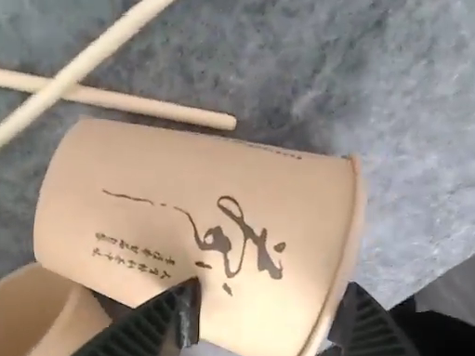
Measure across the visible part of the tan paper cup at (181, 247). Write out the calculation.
Actual size ≈ 10.6 cm
Edges: (35, 224), (350, 274)
Size in pixels = √((350 − 35)² + (274 − 224)²) = 319 px
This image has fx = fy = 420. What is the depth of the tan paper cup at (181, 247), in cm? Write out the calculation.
Distance = focal length × actual size / size in pixels = 420 × 10.6 / 319 = 14.0 cm
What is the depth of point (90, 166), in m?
0.139
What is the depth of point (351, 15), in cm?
13.7
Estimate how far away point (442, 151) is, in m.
0.155
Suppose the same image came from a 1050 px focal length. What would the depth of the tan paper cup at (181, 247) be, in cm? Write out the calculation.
Distance = focal length × actual size / size in pixels = 1050 × 10.6 / 319 = 34.9 cm
